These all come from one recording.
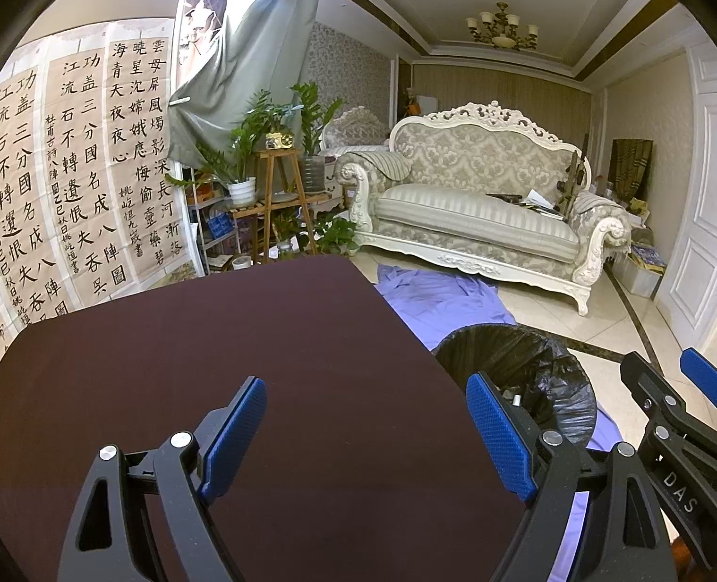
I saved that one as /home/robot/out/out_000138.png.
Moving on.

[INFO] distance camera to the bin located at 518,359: 0.44 meters
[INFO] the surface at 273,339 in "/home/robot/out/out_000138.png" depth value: 0.32 meters
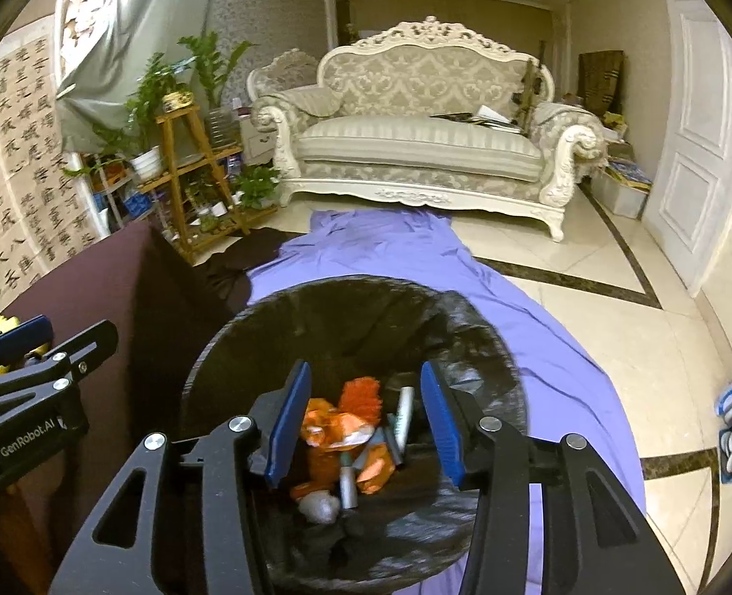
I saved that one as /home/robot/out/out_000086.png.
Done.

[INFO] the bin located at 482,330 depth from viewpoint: 0.24 meters
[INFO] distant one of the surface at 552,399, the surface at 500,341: the surface at 552,399
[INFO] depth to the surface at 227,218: 1.45 meters
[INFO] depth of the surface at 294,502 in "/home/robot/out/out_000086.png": 0.26 meters
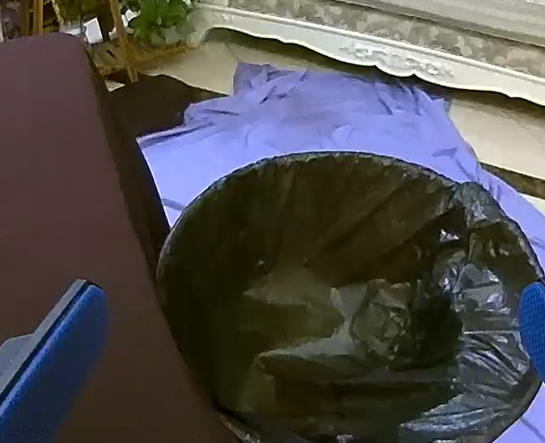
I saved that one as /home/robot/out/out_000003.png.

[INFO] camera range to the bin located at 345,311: 0.46 meters
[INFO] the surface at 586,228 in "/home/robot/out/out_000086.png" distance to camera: 1.42 meters
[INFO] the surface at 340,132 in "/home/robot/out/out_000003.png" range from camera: 1.41 meters
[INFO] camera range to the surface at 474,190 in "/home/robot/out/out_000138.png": 1.91 meters
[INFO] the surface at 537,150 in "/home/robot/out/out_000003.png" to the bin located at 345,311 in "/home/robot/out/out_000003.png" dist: 1.23 meters
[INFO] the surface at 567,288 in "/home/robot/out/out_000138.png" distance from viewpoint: 1.37 meters
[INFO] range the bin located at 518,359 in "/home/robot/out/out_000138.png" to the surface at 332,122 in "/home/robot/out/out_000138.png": 3.31 meters
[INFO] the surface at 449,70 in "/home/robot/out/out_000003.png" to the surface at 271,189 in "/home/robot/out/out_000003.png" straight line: 1.30 meters
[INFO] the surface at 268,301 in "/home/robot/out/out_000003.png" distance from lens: 0.44 meters
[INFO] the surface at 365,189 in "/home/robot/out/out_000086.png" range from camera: 1.49 meters
